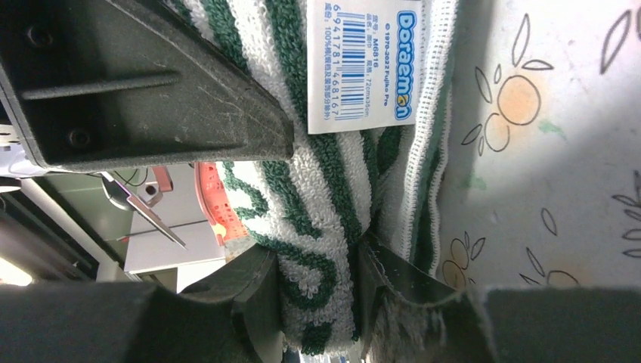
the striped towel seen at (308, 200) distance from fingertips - 2 inches
